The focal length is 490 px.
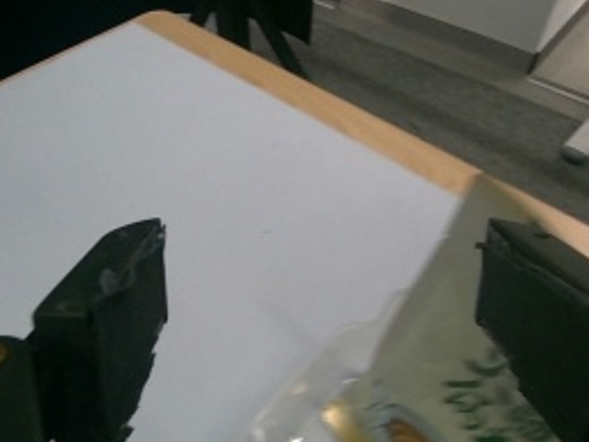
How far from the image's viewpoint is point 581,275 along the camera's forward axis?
0.076 metres

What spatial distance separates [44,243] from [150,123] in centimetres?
15.8

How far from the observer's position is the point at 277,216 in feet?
1.323

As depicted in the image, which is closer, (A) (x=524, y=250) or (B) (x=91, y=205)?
(A) (x=524, y=250)

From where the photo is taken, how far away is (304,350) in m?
0.330

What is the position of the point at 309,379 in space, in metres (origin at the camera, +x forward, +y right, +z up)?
(0.316, 0.009, -0.102)

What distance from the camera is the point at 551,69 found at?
1.683 metres

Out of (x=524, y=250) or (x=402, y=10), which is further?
(x=402, y=10)

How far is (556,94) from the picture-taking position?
159.0 centimetres

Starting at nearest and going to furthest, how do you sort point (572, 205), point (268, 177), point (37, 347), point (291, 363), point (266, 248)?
point (37, 347) → point (291, 363) → point (266, 248) → point (268, 177) → point (572, 205)

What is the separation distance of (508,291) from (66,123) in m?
0.481

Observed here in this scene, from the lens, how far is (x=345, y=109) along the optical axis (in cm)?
51.6

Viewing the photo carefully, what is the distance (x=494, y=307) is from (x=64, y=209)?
0.389 meters

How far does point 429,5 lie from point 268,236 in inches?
63.52

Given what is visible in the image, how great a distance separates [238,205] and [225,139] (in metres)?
0.084

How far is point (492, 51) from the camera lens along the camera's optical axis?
1.674m

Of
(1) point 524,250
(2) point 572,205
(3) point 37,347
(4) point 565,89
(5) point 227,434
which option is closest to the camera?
(3) point 37,347

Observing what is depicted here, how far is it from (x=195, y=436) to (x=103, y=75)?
400 mm

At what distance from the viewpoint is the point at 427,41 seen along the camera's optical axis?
5.831 ft

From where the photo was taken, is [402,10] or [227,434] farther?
[402,10]

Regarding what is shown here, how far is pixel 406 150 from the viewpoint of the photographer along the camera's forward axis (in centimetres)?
47.7

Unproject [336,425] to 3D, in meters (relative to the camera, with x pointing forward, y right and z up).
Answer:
(0.294, 0.025, -0.122)

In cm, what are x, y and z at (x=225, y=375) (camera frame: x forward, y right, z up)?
(31.9, -4.5, -10.0)
